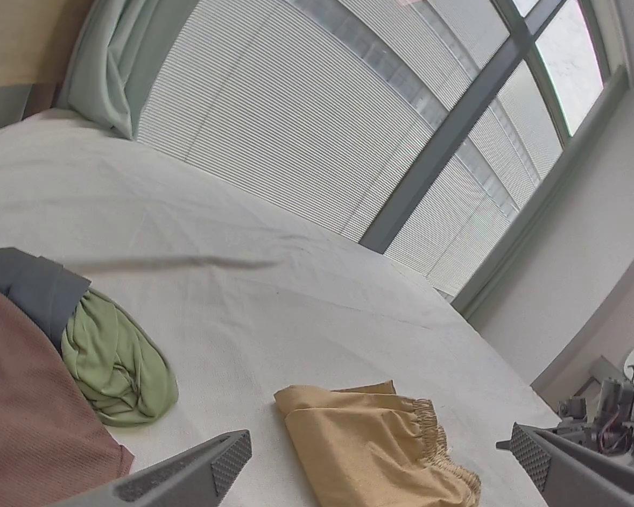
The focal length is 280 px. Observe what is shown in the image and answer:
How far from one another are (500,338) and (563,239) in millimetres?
908

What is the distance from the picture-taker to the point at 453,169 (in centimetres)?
150.0

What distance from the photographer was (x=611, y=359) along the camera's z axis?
1.402 m

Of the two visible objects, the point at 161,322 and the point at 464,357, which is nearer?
the point at 161,322

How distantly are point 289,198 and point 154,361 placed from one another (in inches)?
44.85

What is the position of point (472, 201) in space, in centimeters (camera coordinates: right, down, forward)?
(101.8, -37.6, 167.0)

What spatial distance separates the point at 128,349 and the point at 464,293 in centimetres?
215.0

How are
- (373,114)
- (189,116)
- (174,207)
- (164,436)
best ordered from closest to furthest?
(164,436) → (174,207) → (189,116) → (373,114)

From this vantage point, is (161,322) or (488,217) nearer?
(161,322)

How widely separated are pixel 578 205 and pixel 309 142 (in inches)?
77.97

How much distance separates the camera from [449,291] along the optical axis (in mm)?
2025

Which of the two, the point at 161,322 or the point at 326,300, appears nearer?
the point at 161,322

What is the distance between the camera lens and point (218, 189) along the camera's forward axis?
3.149 ft

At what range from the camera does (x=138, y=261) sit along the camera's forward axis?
40.4 centimetres

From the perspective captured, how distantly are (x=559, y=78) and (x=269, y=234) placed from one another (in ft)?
7.559

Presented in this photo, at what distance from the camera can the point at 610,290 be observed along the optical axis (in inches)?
47.77

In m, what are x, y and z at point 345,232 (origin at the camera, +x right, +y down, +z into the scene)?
(0.154, -0.117, 1.549)

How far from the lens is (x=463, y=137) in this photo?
135.5cm

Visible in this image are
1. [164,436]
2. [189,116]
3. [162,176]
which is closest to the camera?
[164,436]

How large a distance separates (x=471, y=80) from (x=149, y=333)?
1.816 meters

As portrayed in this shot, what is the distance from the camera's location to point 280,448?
10.23 inches

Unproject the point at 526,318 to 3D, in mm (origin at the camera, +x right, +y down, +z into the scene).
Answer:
(1520, 449, 1631)

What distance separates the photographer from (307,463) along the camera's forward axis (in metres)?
0.235
